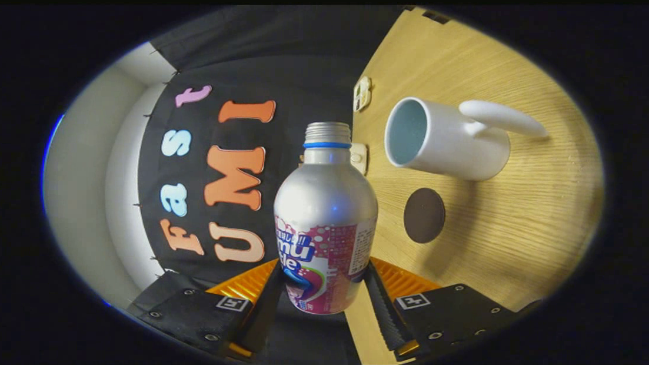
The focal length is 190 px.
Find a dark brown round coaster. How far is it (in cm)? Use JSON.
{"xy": [423, 209], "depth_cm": 20.4}
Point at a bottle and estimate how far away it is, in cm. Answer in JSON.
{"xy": [326, 203], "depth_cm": 9.4}
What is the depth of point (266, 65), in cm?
61.2
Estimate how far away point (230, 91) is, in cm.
66.4
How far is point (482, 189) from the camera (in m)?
0.113
